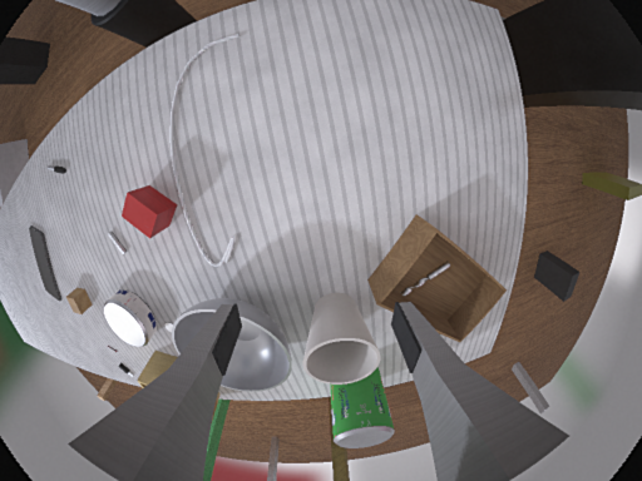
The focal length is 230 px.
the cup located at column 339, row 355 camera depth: 22.4 cm
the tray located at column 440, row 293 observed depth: 25.1 cm
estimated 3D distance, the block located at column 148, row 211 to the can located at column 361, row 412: 30.3 cm
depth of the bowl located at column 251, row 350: 27.0 cm
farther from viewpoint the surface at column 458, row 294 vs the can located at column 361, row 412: The surface at column 458, row 294
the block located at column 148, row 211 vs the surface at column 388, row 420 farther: The surface at column 388, row 420
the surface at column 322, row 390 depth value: 32.1 cm
